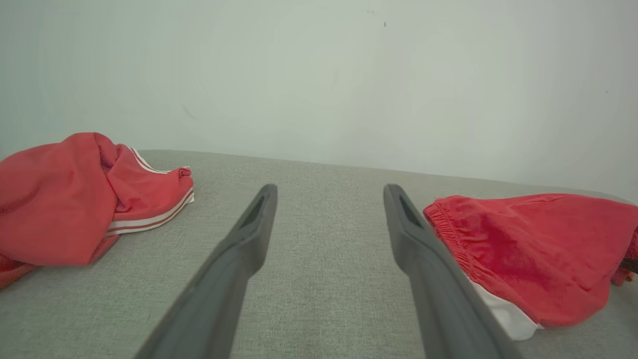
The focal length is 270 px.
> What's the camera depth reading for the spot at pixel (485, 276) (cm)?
21.2 centimeters.
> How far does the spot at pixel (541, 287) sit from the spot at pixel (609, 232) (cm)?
11.2 centimeters.
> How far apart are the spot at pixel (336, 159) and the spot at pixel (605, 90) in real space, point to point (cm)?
62.3 centimeters.
